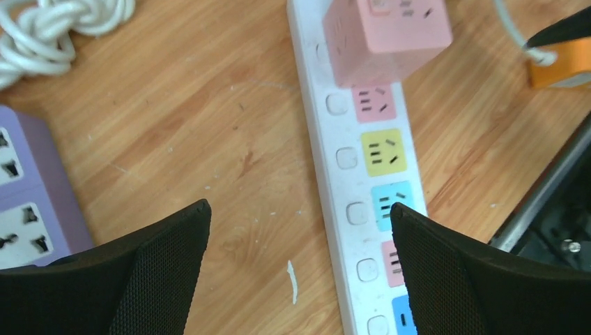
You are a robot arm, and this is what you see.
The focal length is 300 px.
The depth of the surface at (431, 182) is 10.7 inches.
Looking at the surface at (245, 105) and the surface at (186, 226), the camera sits closer to the surface at (186, 226).
The z-distance from the camera to the surface at (38, 302) is 2.1 inches.
Looking through the camera, the surface at (232, 199) is about 9.3 inches away.
The distance of the surface at (38, 302) from the surface at (566, 153) is about 16.2 inches.
The nearer to the camera, of the surface at (566, 153) and the surface at (81, 69), is the surface at (81, 69).
